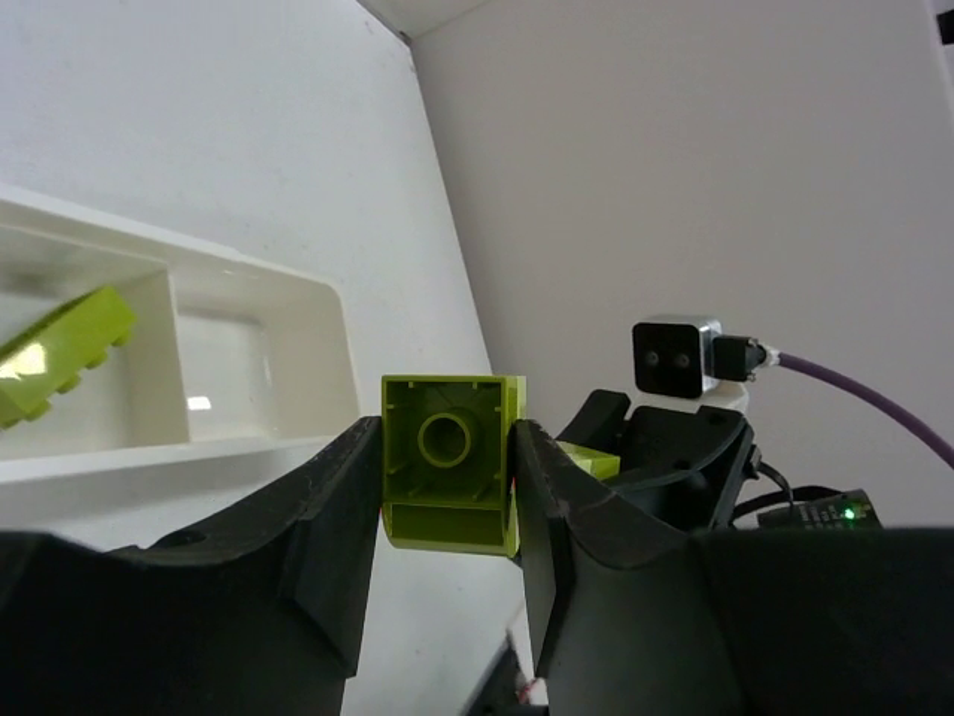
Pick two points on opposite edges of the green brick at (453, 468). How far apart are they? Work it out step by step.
Real span ≈ 4.4 cm
Edge pixels: (453, 376), (453, 551)
Span in the image = 551 - 376 = 175 px
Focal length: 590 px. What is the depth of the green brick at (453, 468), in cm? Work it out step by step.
Depth = focal length * real span / span in the image = 590 * 4.4 / 175 = 14.8 cm
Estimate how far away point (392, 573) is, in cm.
44.3
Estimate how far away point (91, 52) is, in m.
0.304
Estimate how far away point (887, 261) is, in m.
0.622
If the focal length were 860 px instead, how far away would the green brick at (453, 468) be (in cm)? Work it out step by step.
Depth = focal length * real span / span in the image = 860 * 4.4 / 175 = 21.6 cm
